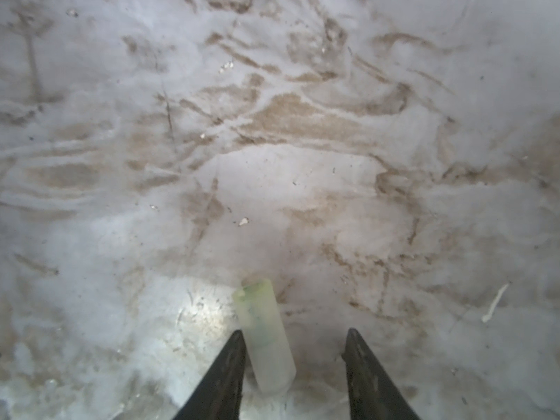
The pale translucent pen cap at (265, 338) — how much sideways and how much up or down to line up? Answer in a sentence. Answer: Shift 1.3 cm to the left and 0.1 cm up.
